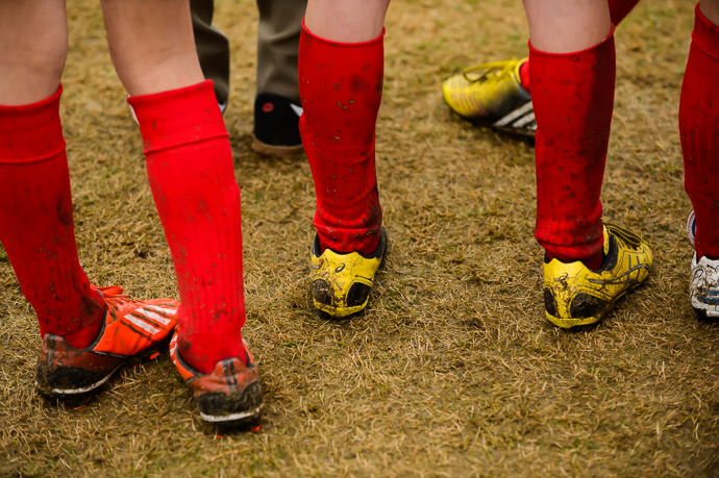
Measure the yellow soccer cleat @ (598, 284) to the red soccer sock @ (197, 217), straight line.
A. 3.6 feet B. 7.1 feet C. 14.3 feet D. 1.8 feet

D

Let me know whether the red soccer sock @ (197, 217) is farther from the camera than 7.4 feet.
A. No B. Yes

A

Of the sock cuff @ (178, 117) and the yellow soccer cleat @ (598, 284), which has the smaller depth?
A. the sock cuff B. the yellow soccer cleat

A

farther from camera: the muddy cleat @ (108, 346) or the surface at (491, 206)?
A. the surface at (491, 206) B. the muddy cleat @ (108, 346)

A

